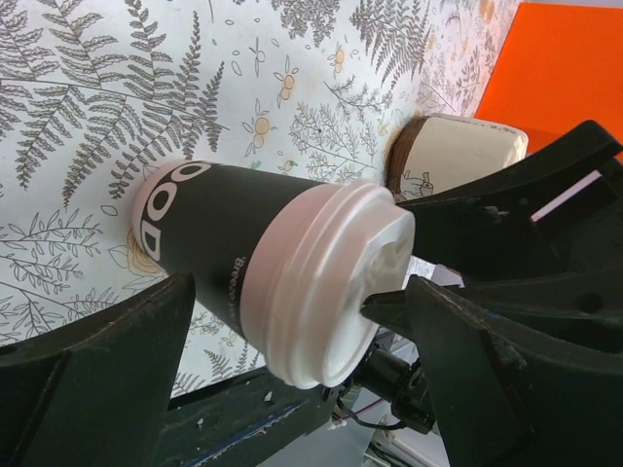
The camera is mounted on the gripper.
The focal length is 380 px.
<question>Please report the distance between the lens and the point at [29, 301]. [cm] Return JSON.</question>
<answer>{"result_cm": 16.9}</answer>
<question>Estimate the distance from the camera to the point at [362, 262]. [cm] Return JSON.</question>
<answer>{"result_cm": 13.3}</answer>
<question>Is the point at [79, 214] less than 30 centimetres from the camera? Return JSON.</question>
<answer>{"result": true}</answer>
<question>Guess how far the point at [142, 421] is from the lens. [cm] Return JSON.</question>
<answer>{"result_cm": 10.2}</answer>
